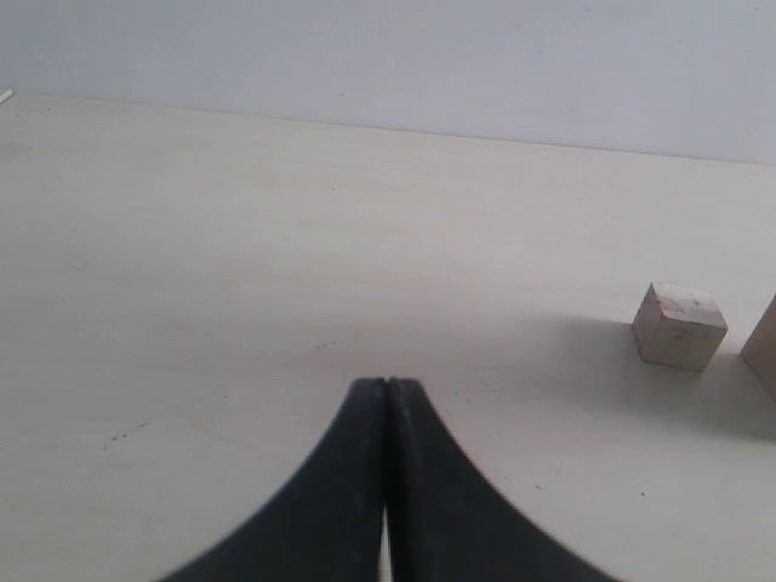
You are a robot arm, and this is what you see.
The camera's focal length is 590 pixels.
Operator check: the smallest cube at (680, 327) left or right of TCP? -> right
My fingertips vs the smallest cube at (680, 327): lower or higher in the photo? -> lower
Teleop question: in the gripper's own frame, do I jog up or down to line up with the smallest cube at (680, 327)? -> down
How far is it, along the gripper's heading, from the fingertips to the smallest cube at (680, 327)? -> 239 millimetres
